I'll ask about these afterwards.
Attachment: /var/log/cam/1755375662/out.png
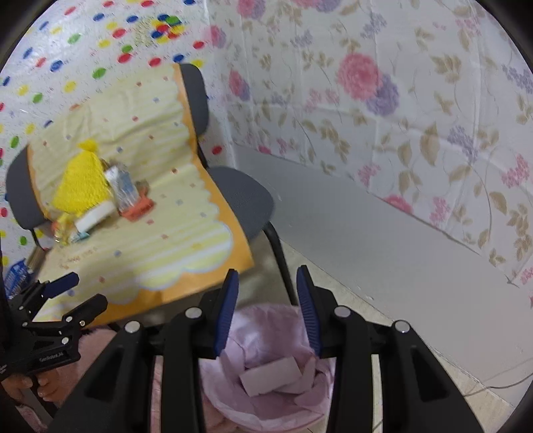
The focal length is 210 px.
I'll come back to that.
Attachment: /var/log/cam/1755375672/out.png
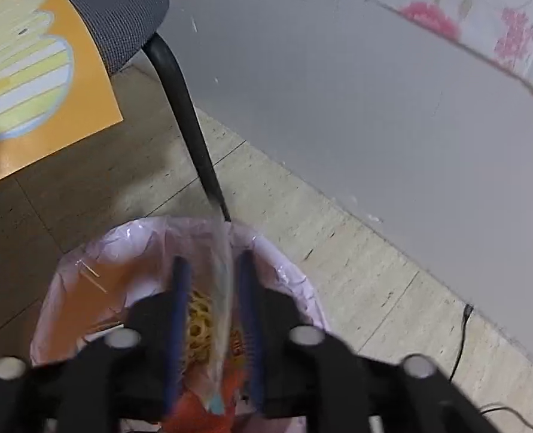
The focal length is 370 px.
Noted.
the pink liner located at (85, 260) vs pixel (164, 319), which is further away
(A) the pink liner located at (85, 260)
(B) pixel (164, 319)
A
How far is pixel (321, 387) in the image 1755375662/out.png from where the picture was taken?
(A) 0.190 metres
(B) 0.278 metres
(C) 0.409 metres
B
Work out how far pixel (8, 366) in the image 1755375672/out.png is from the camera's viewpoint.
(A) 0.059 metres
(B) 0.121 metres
A
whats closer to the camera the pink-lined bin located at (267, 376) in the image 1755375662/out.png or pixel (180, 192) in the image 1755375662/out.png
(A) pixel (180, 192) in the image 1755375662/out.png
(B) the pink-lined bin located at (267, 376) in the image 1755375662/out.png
B
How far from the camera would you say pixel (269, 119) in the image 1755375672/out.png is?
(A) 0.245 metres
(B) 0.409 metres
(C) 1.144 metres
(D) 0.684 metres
D
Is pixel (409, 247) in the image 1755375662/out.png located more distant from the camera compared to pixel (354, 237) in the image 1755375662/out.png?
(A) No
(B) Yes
A
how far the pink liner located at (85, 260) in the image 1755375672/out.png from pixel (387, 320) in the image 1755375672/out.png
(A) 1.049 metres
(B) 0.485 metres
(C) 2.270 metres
B
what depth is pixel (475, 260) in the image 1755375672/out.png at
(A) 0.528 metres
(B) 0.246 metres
A
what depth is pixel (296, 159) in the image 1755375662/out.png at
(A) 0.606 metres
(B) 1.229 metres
A
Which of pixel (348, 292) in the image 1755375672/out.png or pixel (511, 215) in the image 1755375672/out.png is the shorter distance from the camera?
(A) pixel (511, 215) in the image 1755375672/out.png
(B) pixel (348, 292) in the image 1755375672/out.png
A
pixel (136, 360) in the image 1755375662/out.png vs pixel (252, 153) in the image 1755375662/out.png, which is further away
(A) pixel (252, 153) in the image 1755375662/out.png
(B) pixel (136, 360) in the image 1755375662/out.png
A
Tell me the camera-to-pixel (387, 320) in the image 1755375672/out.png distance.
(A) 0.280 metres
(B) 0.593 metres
B
